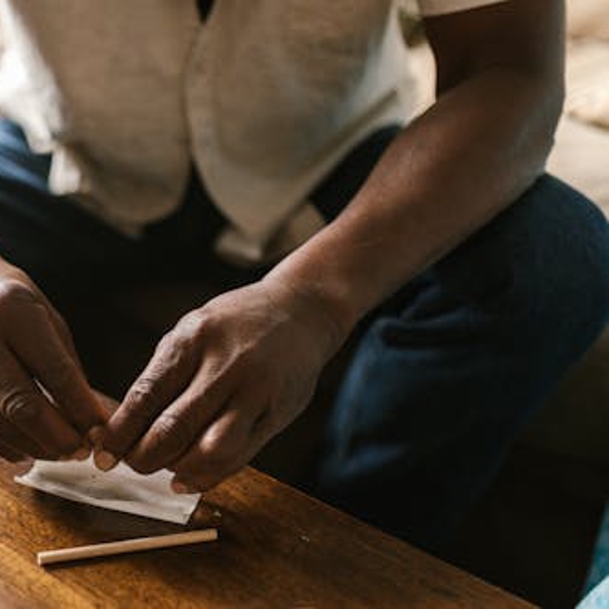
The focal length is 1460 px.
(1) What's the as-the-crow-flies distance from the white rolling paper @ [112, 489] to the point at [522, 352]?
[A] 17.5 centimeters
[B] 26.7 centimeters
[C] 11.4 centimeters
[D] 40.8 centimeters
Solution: B
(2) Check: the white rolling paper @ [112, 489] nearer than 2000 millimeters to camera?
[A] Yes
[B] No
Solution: A
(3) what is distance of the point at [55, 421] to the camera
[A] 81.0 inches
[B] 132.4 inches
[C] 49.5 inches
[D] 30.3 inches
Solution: D
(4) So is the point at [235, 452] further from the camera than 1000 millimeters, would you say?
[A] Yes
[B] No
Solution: B
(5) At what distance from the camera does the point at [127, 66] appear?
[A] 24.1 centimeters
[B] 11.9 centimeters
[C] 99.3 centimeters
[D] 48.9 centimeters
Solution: C
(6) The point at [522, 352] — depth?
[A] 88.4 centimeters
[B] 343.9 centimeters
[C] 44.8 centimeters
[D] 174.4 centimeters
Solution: A
